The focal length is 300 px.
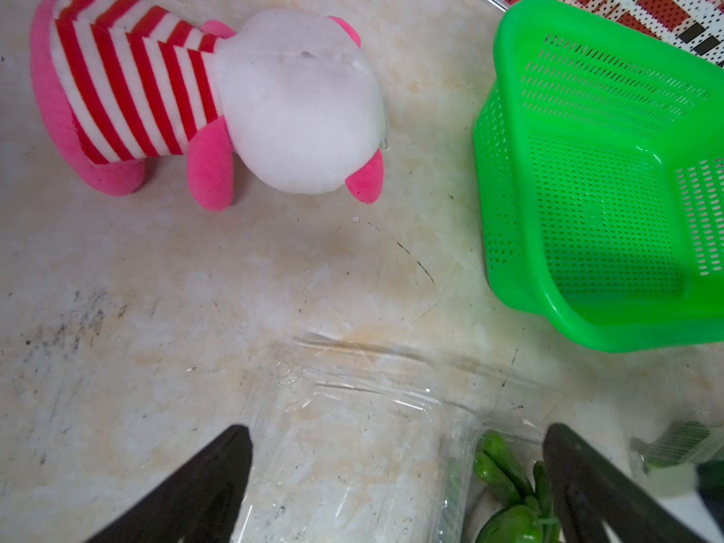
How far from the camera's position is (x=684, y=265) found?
348 mm

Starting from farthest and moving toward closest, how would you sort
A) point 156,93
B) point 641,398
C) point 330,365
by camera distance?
point 641,398 > point 330,365 > point 156,93

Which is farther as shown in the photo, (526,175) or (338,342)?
(338,342)

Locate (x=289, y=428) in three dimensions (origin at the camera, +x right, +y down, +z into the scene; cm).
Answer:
(-4.9, 10.3, 22.0)

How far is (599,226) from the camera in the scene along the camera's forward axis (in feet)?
1.07

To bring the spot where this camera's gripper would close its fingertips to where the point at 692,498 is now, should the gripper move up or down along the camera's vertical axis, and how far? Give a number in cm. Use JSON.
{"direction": "down", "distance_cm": 3.6}

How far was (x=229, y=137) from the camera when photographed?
0.663 feet

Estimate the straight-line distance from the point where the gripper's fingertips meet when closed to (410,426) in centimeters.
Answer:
16.0

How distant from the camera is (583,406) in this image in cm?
27.9

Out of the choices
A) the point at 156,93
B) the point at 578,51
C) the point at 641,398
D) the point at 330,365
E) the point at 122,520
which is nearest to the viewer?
the point at 122,520

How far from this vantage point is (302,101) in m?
0.18

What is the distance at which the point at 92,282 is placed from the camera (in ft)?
0.70

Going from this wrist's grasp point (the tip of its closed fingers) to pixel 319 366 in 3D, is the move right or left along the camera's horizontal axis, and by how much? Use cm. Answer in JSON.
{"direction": "left", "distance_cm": 4.1}

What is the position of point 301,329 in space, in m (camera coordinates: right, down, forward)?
(-0.044, 0.041, 0.234)

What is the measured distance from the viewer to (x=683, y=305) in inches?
13.07

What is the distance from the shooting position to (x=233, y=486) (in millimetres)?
93

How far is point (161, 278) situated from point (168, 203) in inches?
1.97

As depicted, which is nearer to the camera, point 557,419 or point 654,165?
point 557,419

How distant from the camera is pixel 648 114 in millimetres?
324

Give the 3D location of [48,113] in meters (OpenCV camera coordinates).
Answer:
(-0.156, -0.074, 0.171)

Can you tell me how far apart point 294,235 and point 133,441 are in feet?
0.51

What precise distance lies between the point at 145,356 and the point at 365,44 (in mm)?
309

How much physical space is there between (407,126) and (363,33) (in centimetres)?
9.9

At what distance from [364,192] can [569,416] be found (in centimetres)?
27.4

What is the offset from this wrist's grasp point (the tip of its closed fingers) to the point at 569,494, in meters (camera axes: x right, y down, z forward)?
(0.045, 0.007, -0.018)

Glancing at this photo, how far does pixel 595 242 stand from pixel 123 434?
0.44m

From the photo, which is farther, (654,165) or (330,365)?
(654,165)
